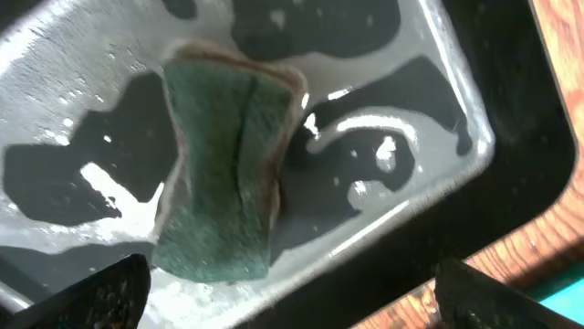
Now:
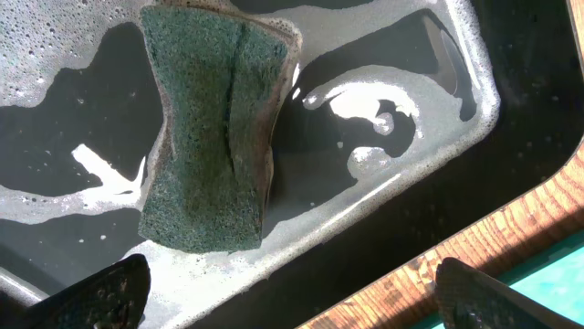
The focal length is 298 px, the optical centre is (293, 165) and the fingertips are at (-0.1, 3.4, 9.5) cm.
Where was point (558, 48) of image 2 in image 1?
[542, 95]
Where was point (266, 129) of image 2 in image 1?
[273, 165]
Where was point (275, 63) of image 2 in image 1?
[281, 109]
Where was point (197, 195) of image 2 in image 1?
[208, 228]
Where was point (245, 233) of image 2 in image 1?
[252, 264]
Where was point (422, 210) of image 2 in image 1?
[422, 242]
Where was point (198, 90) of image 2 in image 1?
[212, 134]
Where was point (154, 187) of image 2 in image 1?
[169, 220]
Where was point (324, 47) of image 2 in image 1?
[329, 91]
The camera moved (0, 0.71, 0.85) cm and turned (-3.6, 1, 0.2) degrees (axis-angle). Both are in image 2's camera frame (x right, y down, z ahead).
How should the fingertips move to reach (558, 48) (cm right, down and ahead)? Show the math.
In image 1: (542, 95)
Lens distortion: small
With the camera's turn undone = (542, 95) rotated by (3.6, -1, -0.2) degrees = (537, 75)
Parallax in y = 75 - 48 = 27 px
Pixels from centre = 75 - 165 = -90 px
Depth = (focal length × move down - pixels from centre × move ahead) / parallax = (298 × 0.71 - (-90) × 0.85) / 27 = (211.58 - (-76.5)) / 27 = 288.08 / 27 = 10.7 cm
Right of the camera ≈ 9.7 cm
Down from the camera ≈ -4.2 cm
From the fingertips = (right, down, depth) - fingertips = (9.7, -4.2, 10.7) - (-0.1, 3.4, 9.5) = (9.8, -7.6, 1.2) cm
If I closed now, would that point be between the fingertips? no
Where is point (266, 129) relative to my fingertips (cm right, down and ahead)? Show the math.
In image 1: (273, 165)
Lens distortion: small
With the camera's turn undone = (273, 165) rotated by (3.6, -1, -0.2) degrees = (268, 146)
Parallax in y = 146 - 129 = 17 px
Pixels from centre = 146 - 165 = -19 px
Depth = (focal length × move down - pixels from centre × move ahead) / parallax = (298 × 0.71 - (-19) × 0.85) / 17 = (211.58 - (-16.15)) / 17 = 227.73 / 17 = 13.4 cm
Right of the camera = (x - centre x) × depth / focal length = (266 - 293) × 13.4 / 298 = -1.2 cm
Down from the camera = (y - centre y) × depth / focal length = (129 - 165) × 13.4 / 298 = -1.6 cm
From the fingertips = (right, down, depth) - fingertips = (-1.2, -1.6, 13.4) - (-0.1, 3.4, 9.5) = (-1.1, -5.0, 3.9) cm
If I closed now, would that point be between the fingertips? no
